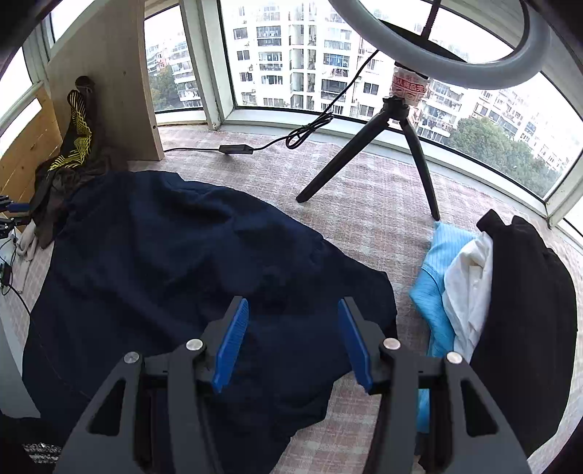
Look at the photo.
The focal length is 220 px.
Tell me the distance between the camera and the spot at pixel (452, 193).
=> ~13.3 inches.
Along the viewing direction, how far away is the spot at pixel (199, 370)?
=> ~2.5 inches.
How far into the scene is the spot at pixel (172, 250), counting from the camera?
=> ~11.1 inches.
